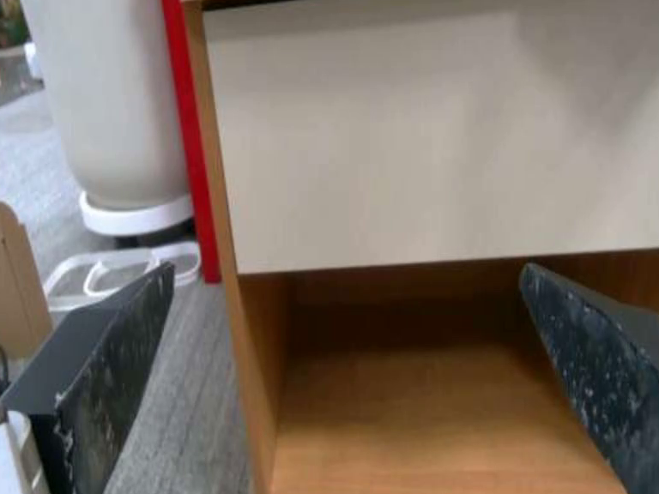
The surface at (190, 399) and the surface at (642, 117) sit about 597 millimeters from each other.
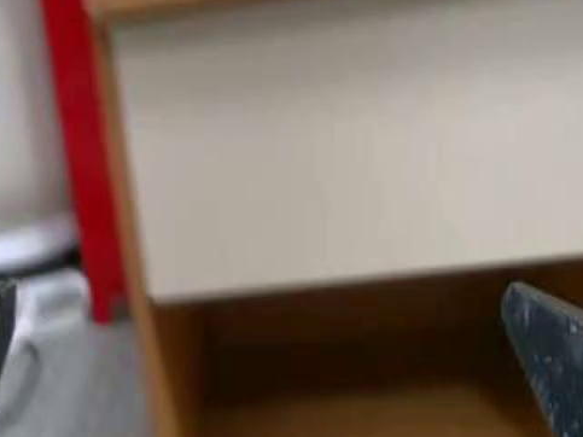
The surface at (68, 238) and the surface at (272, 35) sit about 803 millimeters from each other.
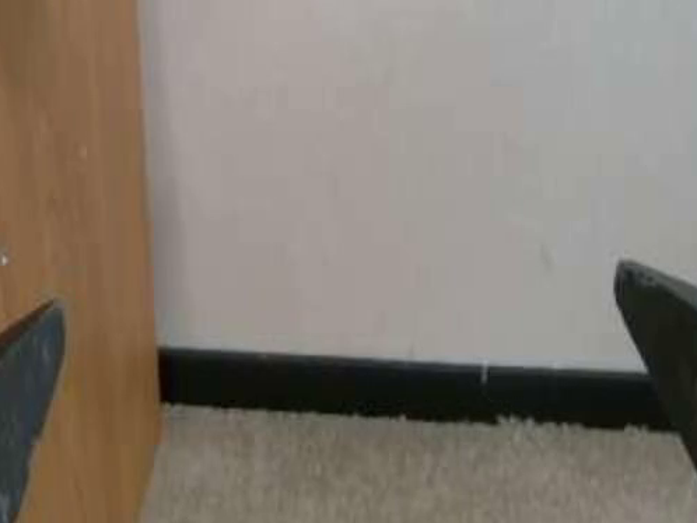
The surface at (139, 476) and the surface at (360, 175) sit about 312 millimeters from each other.
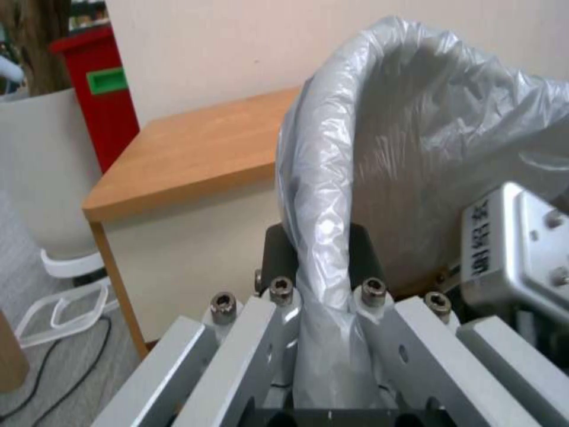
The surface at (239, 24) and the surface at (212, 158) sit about 346 millimeters from each other.
